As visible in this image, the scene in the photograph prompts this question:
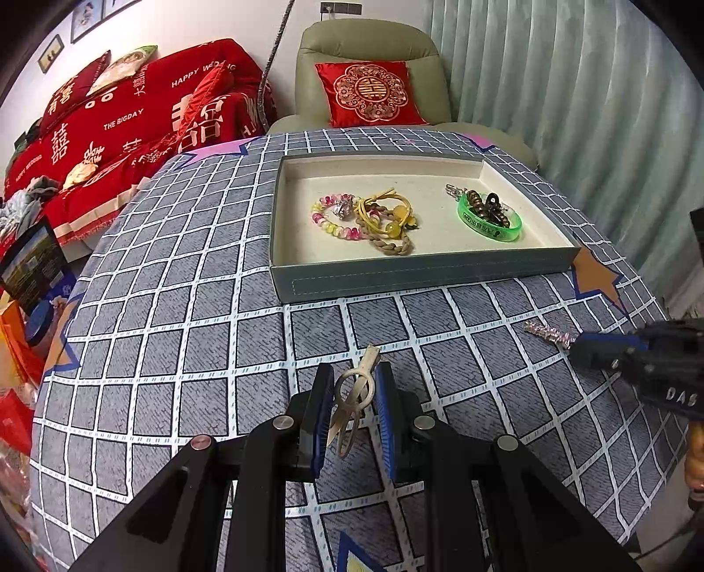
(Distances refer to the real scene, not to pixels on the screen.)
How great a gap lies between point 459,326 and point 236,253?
0.637 ft

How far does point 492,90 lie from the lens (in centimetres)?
86.0

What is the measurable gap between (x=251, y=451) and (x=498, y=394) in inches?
5.76

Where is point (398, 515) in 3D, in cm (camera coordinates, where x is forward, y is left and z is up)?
(10.4, -2.2, -10.8)

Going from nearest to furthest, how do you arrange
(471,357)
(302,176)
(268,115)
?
1. (471,357)
2. (302,176)
3. (268,115)

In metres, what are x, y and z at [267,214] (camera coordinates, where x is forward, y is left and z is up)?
(0.261, 0.090, 0.090)

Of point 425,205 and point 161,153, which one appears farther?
point 161,153

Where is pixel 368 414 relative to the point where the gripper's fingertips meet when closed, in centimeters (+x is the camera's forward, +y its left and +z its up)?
(1.1, -0.8, -2.8)

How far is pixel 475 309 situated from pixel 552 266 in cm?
11.2

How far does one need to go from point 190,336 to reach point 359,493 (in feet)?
0.493

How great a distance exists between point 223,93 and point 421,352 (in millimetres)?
1261

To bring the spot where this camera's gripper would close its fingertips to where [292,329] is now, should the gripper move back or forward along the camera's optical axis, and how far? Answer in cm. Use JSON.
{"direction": "forward", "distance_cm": 4.6}

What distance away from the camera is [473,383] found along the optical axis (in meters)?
0.153

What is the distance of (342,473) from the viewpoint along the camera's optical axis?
119 mm

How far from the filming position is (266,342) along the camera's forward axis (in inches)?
6.64

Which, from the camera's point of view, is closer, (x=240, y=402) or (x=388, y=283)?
(x=240, y=402)

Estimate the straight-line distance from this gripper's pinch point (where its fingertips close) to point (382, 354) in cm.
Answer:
3.9

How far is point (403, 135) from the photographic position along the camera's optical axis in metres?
0.489

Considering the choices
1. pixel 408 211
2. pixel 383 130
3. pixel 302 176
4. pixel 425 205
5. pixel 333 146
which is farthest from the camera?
pixel 383 130

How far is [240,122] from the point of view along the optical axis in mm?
722

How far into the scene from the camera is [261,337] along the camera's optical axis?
0.561 ft

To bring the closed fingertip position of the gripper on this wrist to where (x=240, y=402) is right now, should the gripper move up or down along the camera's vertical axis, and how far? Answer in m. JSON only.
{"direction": "down", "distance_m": 0.024}

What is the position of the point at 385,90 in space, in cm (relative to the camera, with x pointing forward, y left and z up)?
(88.0, -12.7, 88.0)

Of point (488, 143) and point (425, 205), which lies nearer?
point (425, 205)

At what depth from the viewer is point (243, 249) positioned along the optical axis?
22.7 cm

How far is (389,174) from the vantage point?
33.5 centimetres

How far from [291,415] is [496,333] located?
15.7 cm
